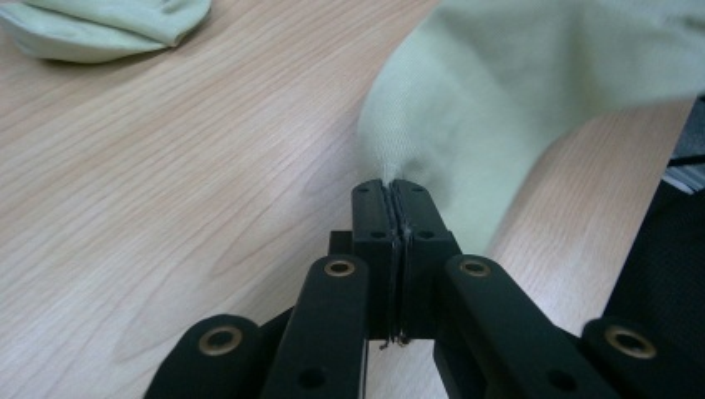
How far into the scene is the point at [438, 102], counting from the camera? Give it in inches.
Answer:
about 5.7 in
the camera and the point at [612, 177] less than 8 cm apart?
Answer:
no
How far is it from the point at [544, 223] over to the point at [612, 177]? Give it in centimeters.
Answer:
about 5.6 cm
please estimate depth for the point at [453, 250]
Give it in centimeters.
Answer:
about 7.7 cm
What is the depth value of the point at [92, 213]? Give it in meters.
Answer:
about 0.143 m
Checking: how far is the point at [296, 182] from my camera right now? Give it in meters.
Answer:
about 0.162 m
